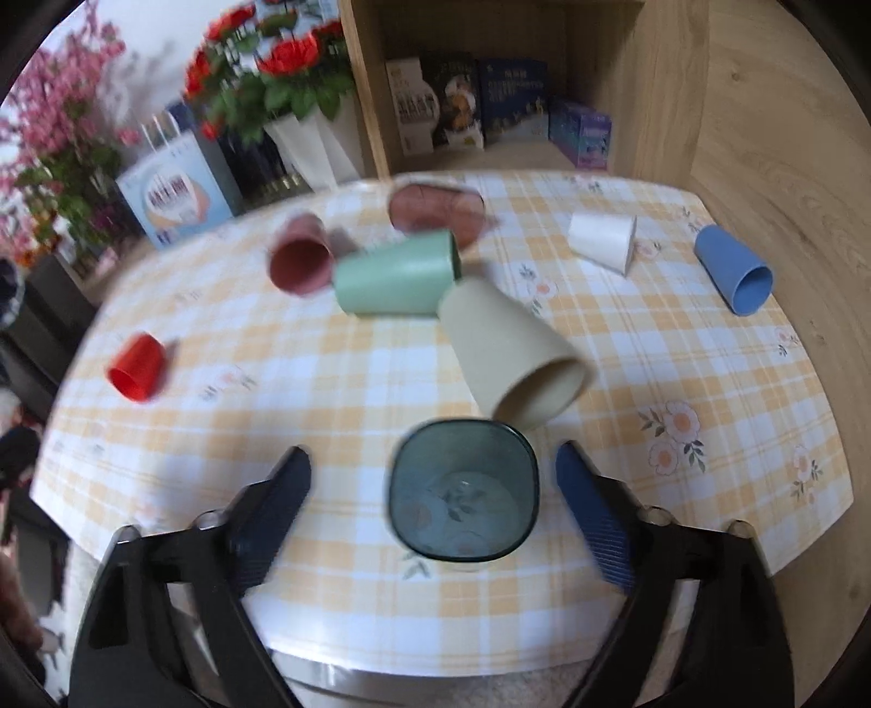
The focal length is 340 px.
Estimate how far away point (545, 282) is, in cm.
31.8
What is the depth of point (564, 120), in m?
0.514
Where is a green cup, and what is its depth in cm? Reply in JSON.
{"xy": [397, 279], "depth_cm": 26.5}
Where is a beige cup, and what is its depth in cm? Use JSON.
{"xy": [524, 374], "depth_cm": 17.9}
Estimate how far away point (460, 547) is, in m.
0.190
